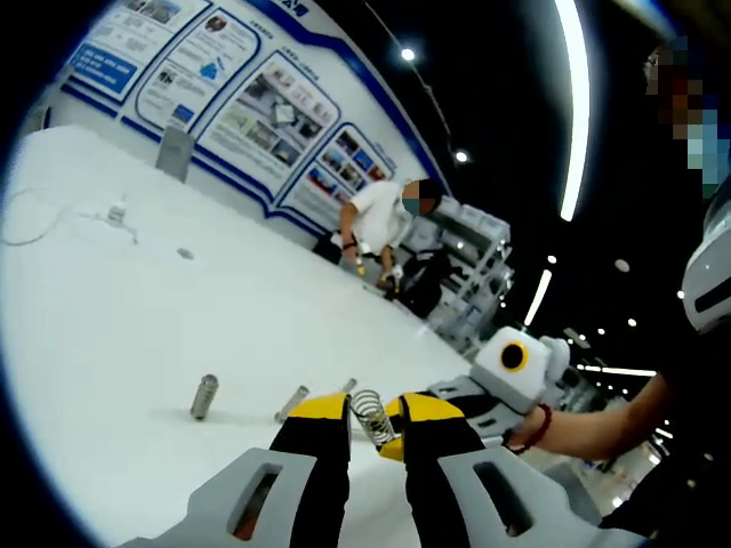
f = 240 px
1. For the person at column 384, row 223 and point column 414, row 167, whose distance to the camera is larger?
Point column 414, row 167.
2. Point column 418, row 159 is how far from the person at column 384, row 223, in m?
Approx. 1.78 m.
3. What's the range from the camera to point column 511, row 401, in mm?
Approx. 169 mm.
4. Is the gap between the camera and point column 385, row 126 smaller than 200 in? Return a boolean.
True
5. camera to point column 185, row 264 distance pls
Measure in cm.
Approx. 34 cm.
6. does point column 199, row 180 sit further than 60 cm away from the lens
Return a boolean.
True
